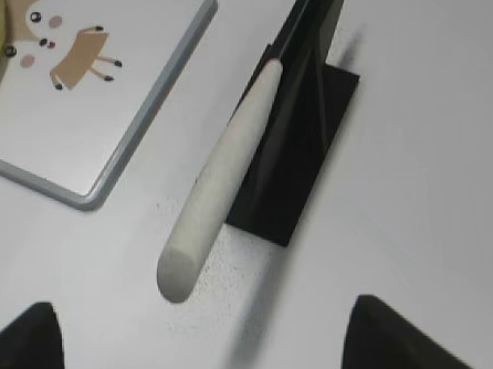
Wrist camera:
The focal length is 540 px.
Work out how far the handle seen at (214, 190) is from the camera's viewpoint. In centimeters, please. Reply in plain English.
Looking through the camera, the handle seen at (214, 190) is about 23.6 centimeters away.

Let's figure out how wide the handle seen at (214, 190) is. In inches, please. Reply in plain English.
The real width of the handle seen at (214, 190) is roughly 0.8 inches.

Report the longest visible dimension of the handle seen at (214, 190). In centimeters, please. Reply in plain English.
End to end, the handle seen at (214, 190) spans about 13.1 centimeters.

